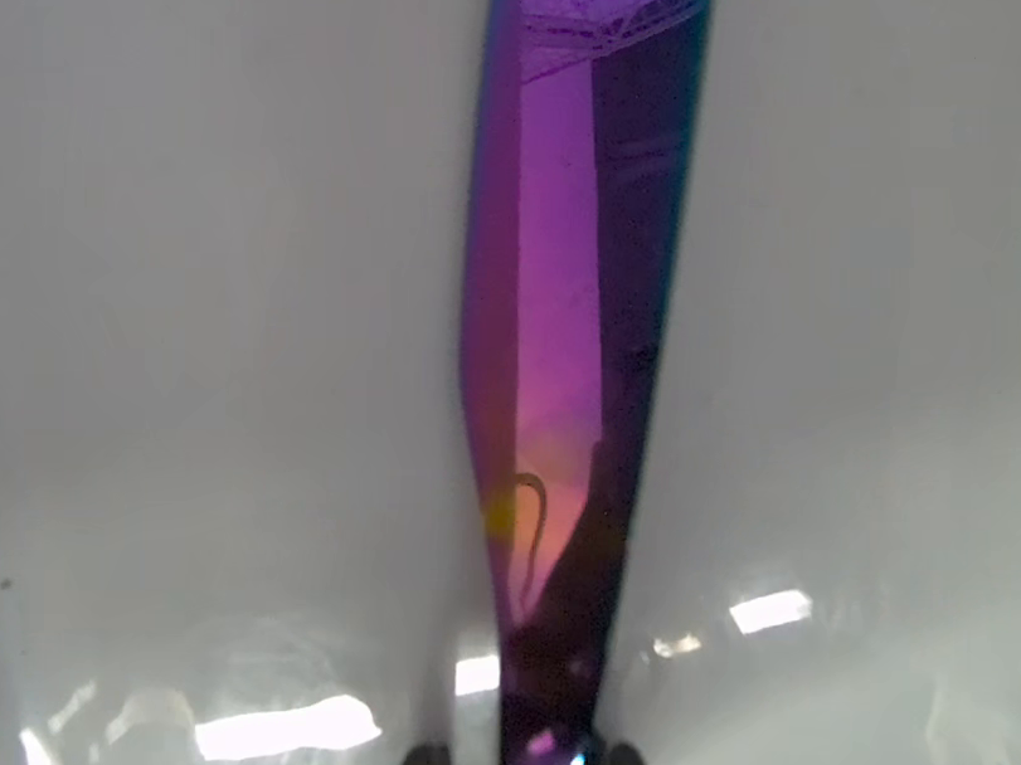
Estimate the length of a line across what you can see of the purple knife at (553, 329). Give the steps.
Physical size ≈ 1.8 cm
Edge pixels: (460, 317), (661, 345)
Size in the image = √((661 − 460)² + (345 − 317)²) = 203 px
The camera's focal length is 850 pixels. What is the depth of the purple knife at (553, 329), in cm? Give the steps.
Distance = focal length × physical size ÷ size in the image = 850 × 1.8 ÷ 203 = 7.5 cm
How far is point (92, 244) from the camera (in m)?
0.075
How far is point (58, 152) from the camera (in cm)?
7.2
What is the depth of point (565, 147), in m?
0.070
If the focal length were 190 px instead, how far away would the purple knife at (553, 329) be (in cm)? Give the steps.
Distance = focal length × physical size ÷ size in the image = 190 × 1.8 ÷ 203 = 1.7 cm
